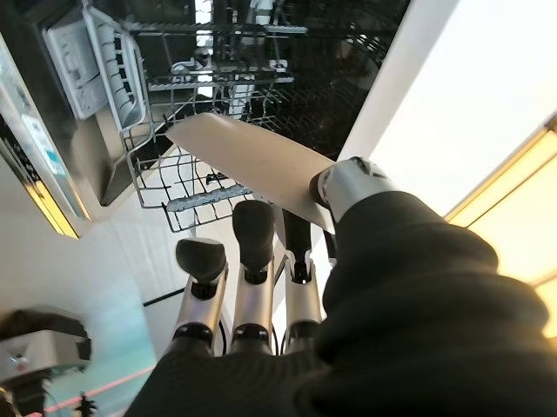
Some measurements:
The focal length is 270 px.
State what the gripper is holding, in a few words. a pale plate
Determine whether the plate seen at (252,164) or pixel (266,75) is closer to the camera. The plate seen at (252,164).
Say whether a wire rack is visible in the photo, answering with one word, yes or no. Yes
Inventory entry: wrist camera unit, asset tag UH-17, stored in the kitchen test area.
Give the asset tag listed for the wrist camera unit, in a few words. UH-17
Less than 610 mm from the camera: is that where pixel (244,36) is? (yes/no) Yes.
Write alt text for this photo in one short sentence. A robotic hand holds a pale plate near an open dishwasher.
